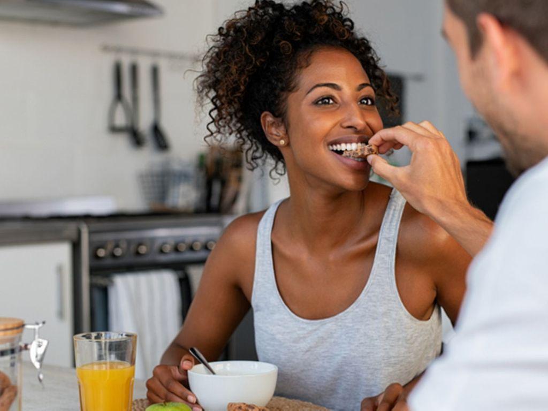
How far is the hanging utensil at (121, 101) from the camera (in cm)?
390.0
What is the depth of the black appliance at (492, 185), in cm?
228.3
